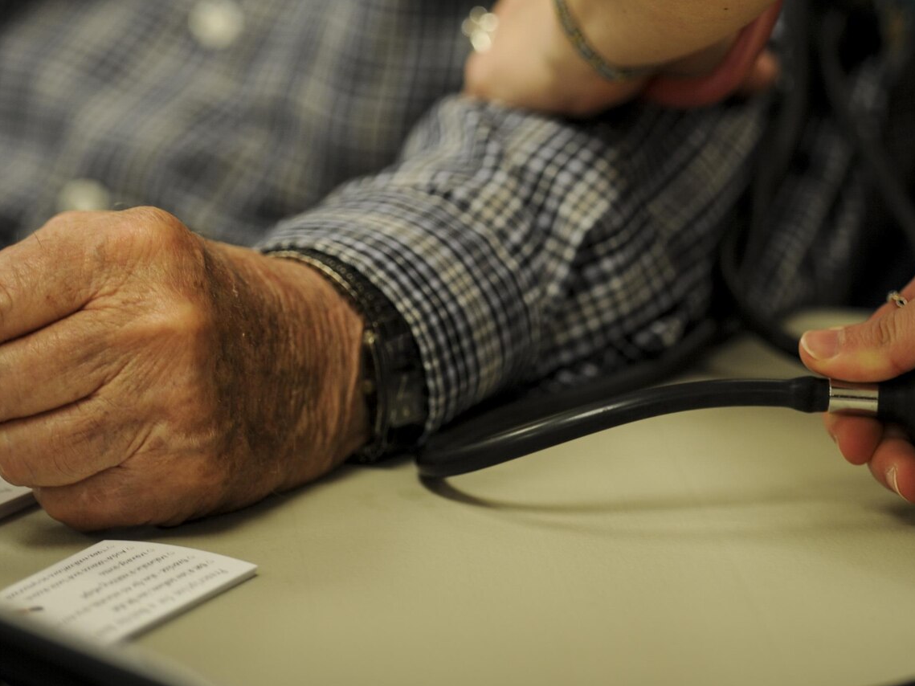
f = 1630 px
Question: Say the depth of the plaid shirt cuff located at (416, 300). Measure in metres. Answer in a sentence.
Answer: The range from the camera to the plaid shirt cuff located at (416, 300) is 0.508 m.

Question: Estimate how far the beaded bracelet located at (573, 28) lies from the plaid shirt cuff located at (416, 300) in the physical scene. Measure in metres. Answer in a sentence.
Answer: Measured in 3D, the distance from the plaid shirt cuff located at (416, 300) to the beaded bracelet located at (573, 28) is 0.103 m.

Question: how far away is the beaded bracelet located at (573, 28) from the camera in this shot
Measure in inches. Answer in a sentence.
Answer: The z-distance from the camera to the beaded bracelet located at (573, 28) is 21.0 in.

